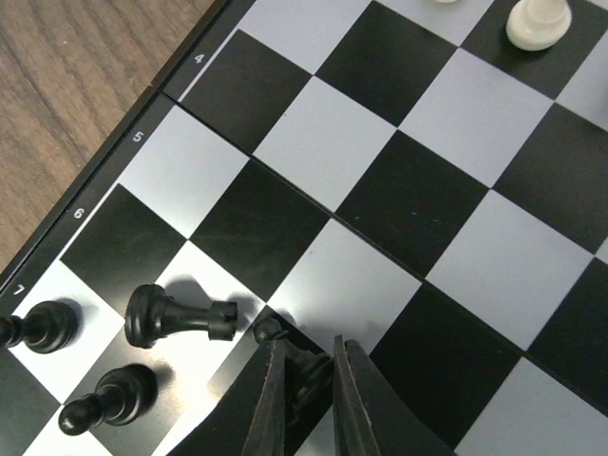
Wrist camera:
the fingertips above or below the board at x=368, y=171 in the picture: Below.
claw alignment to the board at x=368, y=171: Right by 1.7 cm, then up by 4.0 cm.
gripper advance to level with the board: 3.5 cm.
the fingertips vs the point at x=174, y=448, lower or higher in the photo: Higher.
